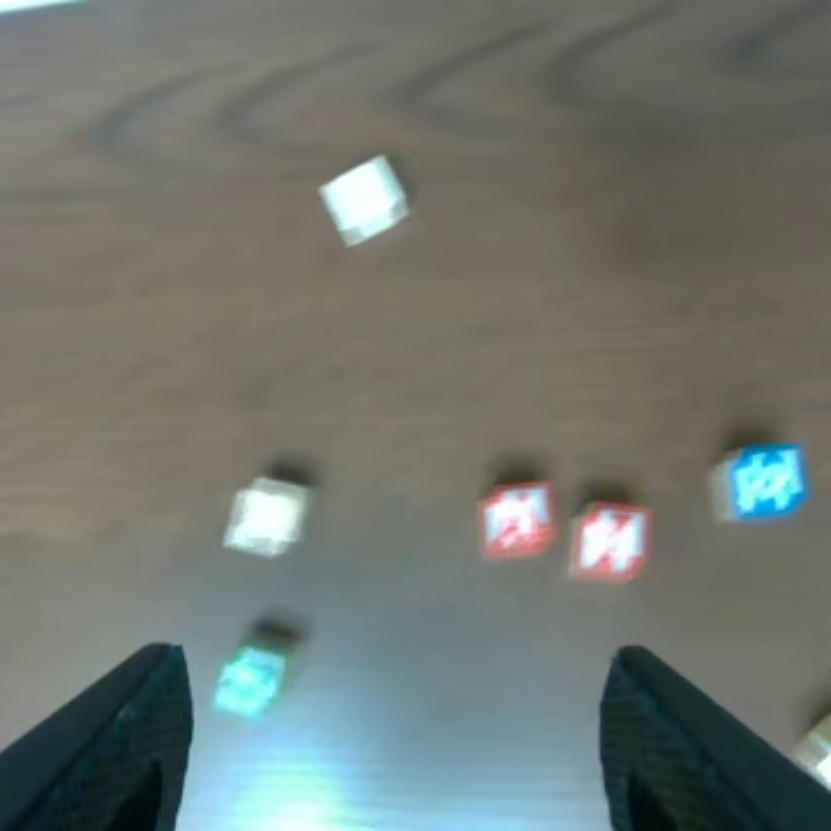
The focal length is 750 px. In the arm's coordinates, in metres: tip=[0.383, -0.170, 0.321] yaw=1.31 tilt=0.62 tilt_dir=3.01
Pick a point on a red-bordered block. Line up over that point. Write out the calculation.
Red-bordered block: at (518, 522)
Where the gripper would land: (439, 567)
Error right in the picture ≈ 0.042 m
Error up in the picture ≈ 0.025 m
Picture right, in the arm's axes = (cos(yaw), sin(yaw)) = (cos(1.31), sin(1.31)) = (0.258, 0.966)
Picture up, in the arm's axes = (-sin(yaw), cos(yaw)) = (-0.966, 0.258)
Move = error right × picture right + error up × picture up = 0.042 × (0.258, 0.966) + 0.025 × (-0.966, 0.258) = (-0.013, 0.047) m
New position = tip + move = (0.383, -0.170) + (-0.013, 0.047) = (0.370, -0.123) m
Length of the move = √((-0.013)² + 0.047²) = 0.049 m
Lined up before moving (within 0.02 m)? 0.049 ≥ 0.02, so no
